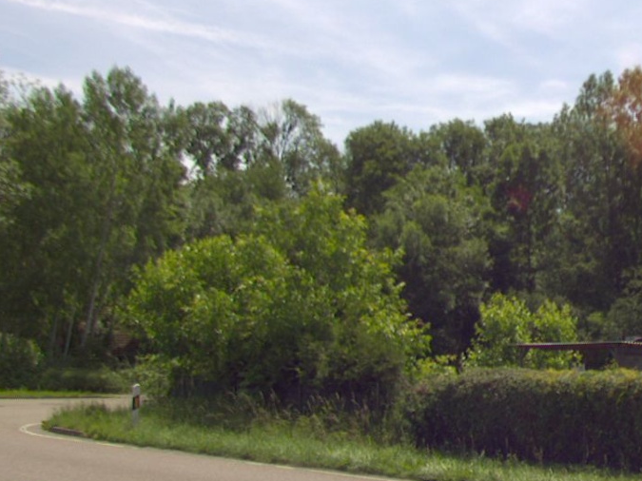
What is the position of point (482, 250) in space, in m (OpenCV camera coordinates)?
(9.50, 0.52, 54.92)

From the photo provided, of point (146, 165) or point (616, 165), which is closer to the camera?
point (146, 165)

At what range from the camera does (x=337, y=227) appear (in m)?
23.3

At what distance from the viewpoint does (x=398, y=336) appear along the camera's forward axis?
66.5 ft

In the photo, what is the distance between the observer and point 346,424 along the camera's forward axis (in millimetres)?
17312

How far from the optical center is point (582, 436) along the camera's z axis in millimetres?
13937

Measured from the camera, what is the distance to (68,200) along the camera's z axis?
49.2m

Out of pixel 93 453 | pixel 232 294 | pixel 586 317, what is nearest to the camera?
pixel 93 453

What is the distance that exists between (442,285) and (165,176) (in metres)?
16.3

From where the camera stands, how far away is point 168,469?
44.8 ft

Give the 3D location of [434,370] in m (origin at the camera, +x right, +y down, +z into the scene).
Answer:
(2.42, 2.69, 20.11)

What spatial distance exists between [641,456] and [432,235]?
41.7m

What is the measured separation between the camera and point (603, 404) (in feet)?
44.2

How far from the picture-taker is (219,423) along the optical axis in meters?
19.4

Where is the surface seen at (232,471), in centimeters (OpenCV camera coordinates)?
(-119, 311, 1328)

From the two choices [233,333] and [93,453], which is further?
[233,333]

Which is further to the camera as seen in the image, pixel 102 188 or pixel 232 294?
pixel 102 188

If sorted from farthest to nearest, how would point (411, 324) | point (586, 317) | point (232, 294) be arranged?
point (586, 317) → point (232, 294) → point (411, 324)

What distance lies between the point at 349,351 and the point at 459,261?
1471 inches

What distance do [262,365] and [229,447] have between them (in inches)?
191

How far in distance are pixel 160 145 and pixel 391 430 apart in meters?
33.2

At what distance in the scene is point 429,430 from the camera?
54.1ft

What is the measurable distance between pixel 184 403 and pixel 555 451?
11192mm
